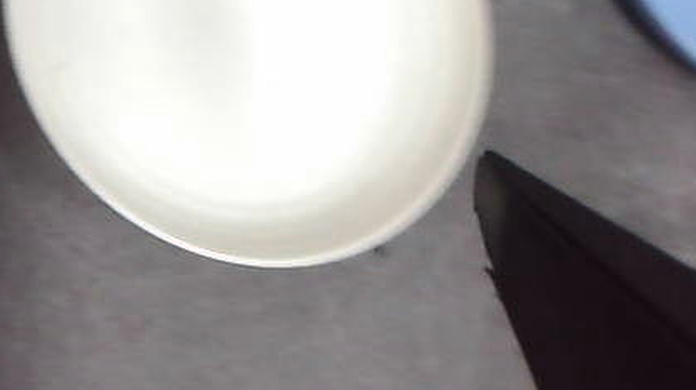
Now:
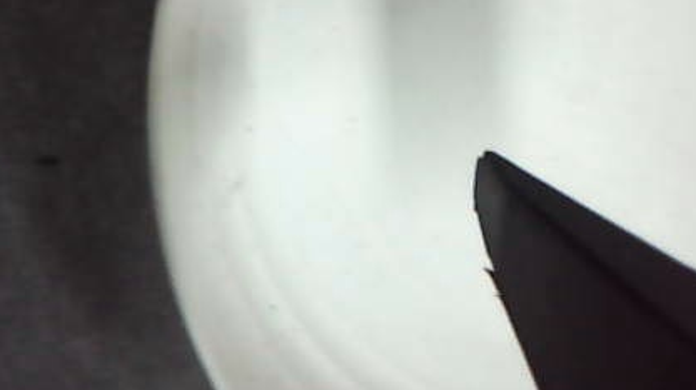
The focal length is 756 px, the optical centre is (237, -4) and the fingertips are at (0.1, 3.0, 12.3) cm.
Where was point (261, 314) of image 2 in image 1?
[81, 128]
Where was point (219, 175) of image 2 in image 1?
[51, 56]
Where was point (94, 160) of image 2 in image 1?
out of view
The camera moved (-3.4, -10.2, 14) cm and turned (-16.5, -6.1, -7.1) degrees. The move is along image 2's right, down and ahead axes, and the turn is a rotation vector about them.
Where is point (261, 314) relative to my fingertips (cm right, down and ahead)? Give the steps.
Match in image 1: (81, 128)
Lens distortion: small
With the camera's turn undone = (81, 128) rotated by (16.5, 6.1, 7.1) degrees = (163, -106)
Parallax in y = -106 - 314 = -420 px
Pixels from centre = -106 - (-4) = -102 px
Depth = (focal length * move down - pixels from centre * move ahead) / parallax = (756 * (-10.2) - (-102) * 14) / (-420) = (-7711.2 - (-1428)) / (-420) = -6283.2 / (-420) = 15.0 cm
Right of the camera = (x - centre x) * depth / focal length = (261 - 237) * 15.0 / 756 = 0.5 cm
Down from the camera = (y - centre y) * depth / focal length = (314 - (-4)) * 15.0 / 756 = 6.3 cm
From the fingertips = (right, down, depth) - fingertips = (0.5, 6.3, 15.0) - (0.1, 3.0, 12.3) = (0.4, 3.3, 2.7) cm
Is that point where the fingertips would close? no
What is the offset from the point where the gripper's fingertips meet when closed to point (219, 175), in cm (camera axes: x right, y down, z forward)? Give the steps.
Match in image 1: (51, 56)
Lens distortion: small
With the camera's turn undone = (51, 56) rotated by (16.5, 6.1, 7.1) degrees = (139, -182)
Parallax in y = -182 - 175 = -357 px
Pixels from centre = -182 - (-4) = -178 px
Depth = (focal length * move down - pixels from centre * move ahead) / parallax = (756 * (-10.2) - (-178) * 14) / (-357) = (-7711.2 - (-2492)) / (-357) = -5219.2 / (-357) = 14.6 cm
Right of the camera = (x - centre x) * depth / focal length = (219 - 237) * 14.6 / 756 = -0.3 cm
Down from the camera = (y - centre y) * depth / focal length = (175 - (-4)) * 14.6 / 756 = 3.5 cm
From the fingertips = (right, down, depth) - fingertips = (-0.3, 3.5, 14.6) - (0.1, 3.0, 12.3) = (-0.4, 0.5, 2.3) cm
Is that point where the fingertips would close? no
